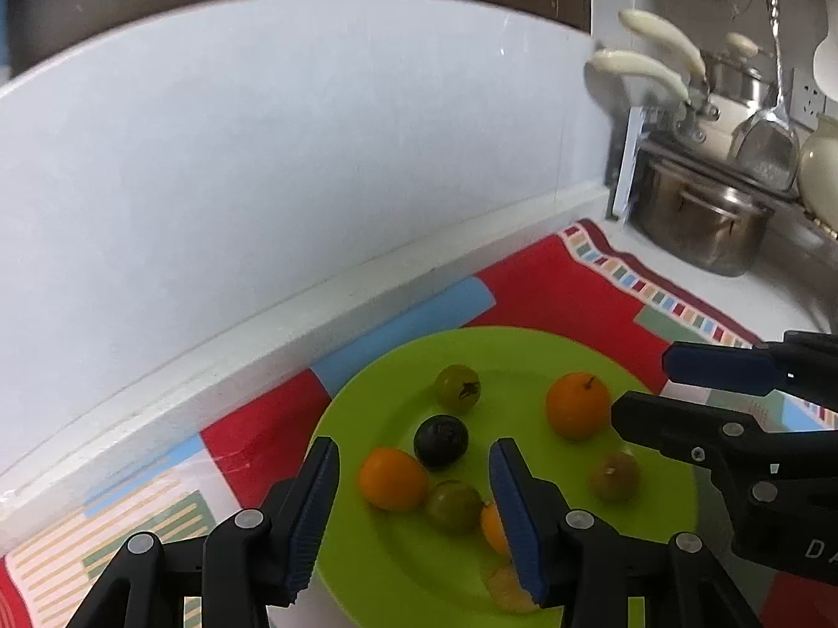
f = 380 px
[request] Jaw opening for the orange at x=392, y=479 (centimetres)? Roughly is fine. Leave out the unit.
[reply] 4
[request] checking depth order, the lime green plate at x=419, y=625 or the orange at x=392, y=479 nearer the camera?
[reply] lime green plate
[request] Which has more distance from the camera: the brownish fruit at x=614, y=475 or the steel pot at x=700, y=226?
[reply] steel pot
